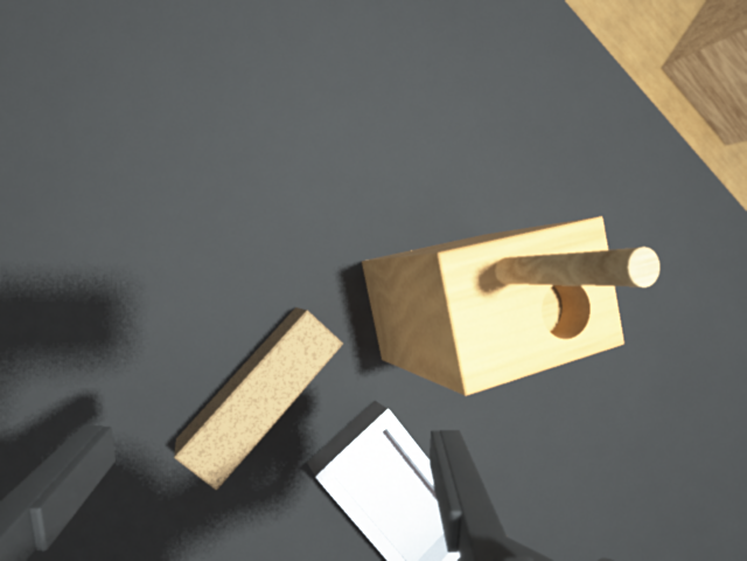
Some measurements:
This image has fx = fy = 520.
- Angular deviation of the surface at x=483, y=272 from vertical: 90°
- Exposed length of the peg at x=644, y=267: 5 centimeters
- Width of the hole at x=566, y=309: 2 centimeters
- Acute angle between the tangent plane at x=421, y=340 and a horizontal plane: 90°
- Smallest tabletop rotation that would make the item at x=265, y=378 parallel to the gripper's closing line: 48°
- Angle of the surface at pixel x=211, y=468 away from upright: 90°
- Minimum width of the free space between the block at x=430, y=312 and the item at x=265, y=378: 2 centimeters
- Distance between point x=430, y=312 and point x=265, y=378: 6 centimeters
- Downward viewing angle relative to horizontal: 71°
